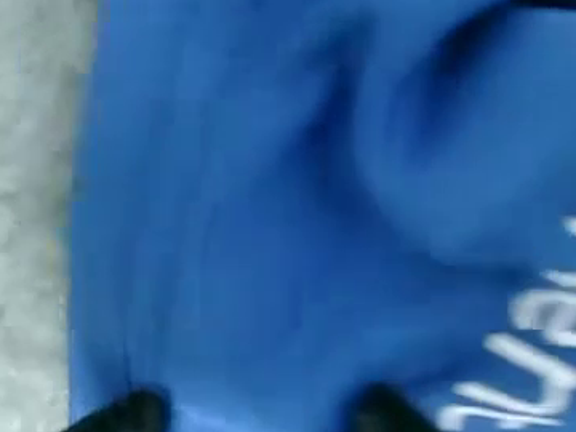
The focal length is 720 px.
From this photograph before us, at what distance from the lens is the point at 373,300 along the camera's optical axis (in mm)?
120

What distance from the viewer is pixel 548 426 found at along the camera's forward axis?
4.91 inches

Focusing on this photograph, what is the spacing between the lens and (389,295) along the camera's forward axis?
0.12m

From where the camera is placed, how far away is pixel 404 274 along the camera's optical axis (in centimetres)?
11.9

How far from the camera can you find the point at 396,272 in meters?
0.12

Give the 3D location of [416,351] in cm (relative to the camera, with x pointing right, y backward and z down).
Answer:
(2.1, -12.2, 2.2)

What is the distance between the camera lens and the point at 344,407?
0.12 m

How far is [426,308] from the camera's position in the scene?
4.73 inches

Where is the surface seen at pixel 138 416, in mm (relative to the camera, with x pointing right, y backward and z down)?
(-25, -115, 33)

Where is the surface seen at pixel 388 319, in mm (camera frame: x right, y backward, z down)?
(16, -121, 17)

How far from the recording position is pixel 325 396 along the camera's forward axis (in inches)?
4.85

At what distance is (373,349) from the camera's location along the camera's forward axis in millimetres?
121
